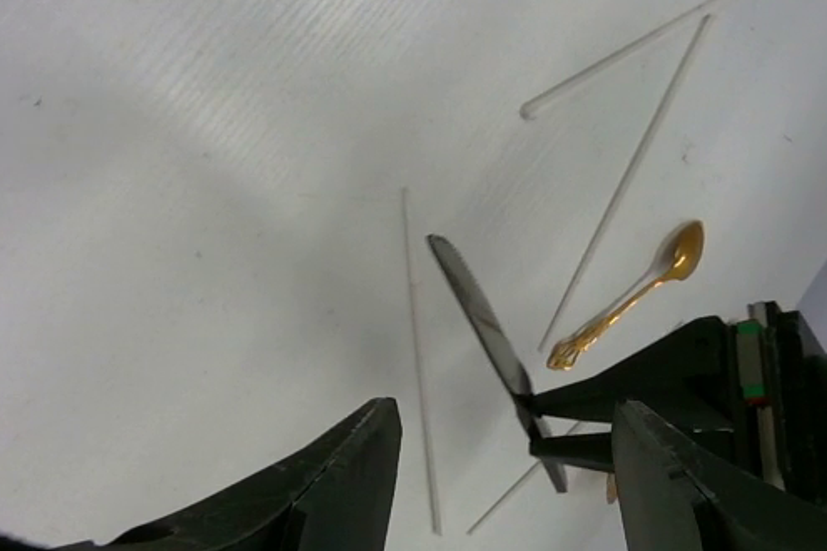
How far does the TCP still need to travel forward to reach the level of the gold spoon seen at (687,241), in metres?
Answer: Around 0.270 m to go.
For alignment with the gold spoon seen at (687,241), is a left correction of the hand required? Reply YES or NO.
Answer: NO
